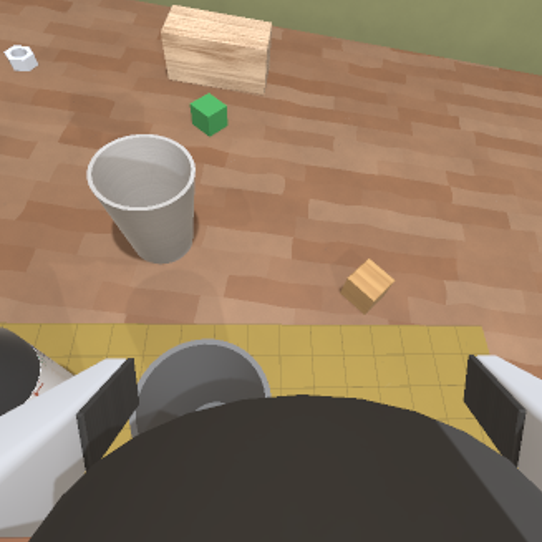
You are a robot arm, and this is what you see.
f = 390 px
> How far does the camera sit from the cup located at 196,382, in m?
0.26 m
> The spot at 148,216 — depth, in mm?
287 mm
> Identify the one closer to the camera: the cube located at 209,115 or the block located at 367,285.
The block
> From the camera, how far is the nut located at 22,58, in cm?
47 cm
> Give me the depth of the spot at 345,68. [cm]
53 cm
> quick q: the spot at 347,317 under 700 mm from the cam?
Yes
